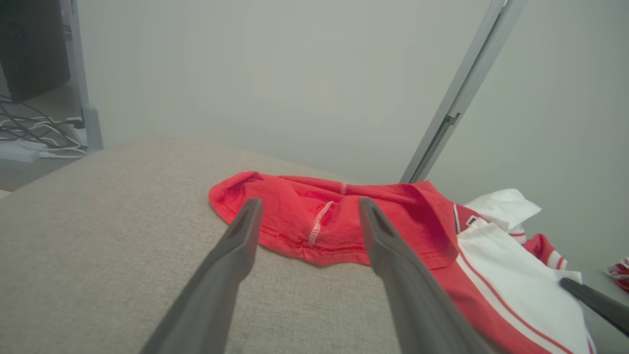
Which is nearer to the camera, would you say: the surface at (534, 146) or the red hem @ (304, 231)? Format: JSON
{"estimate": "red hem @ (304, 231)"}

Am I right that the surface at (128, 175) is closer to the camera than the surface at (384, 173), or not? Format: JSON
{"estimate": true}

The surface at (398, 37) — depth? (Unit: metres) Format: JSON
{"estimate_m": 0.557}

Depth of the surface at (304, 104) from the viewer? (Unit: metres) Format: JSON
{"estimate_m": 0.644}

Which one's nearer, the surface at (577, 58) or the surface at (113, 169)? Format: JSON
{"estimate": "surface at (113, 169)"}

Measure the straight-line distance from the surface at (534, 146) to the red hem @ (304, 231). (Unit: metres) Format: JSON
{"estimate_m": 0.783}

